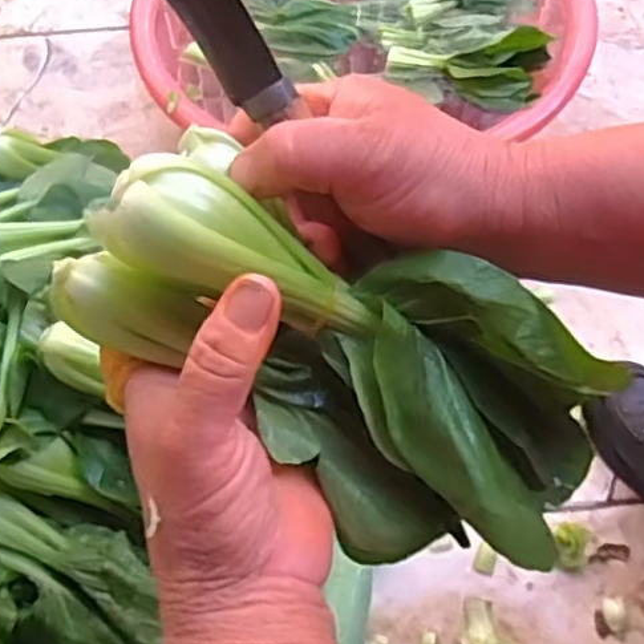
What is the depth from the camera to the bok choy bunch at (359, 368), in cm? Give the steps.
Opposite edges: (108, 194), (559, 556)
Physical span parallel to the image plane ≈ 21.0 cm
Apparent span = √((559 - 108)² + (556 - 194)²) = 578 px
Focal length ≈ 770 px
Depth = focal length × physical span / apparent span = 770 × 21.0 / 578 = 28.0 cm
